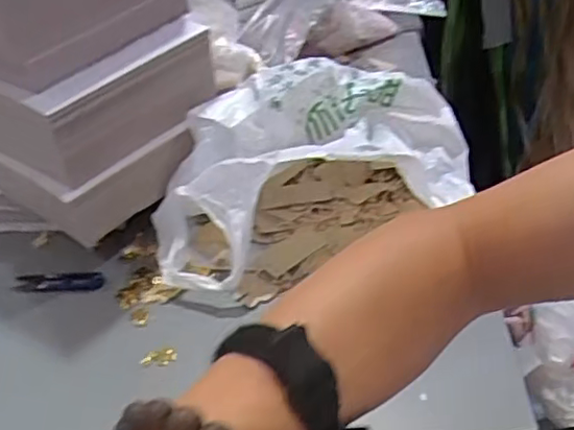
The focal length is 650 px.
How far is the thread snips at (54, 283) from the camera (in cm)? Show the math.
Edges: (15, 284), (105, 281)
Real size ≈ 9.2 cm
Apparent size = √((105 - 15)² + (284 - 281)²) = 90 px
Distance from the camera = focal length · real size / apparent size = 650 · 9.2 / 90 = 66.4 cm
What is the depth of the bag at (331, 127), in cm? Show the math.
Edges: (155, 228), (451, 110)
Real size ≈ 31.6 cm
Apparent size = √((451 - 155)² + (228 - 110)²) = 319 px
Distance from the camera = focal length · real size / apparent size = 650 · 31.6 / 319 = 64.4 cm
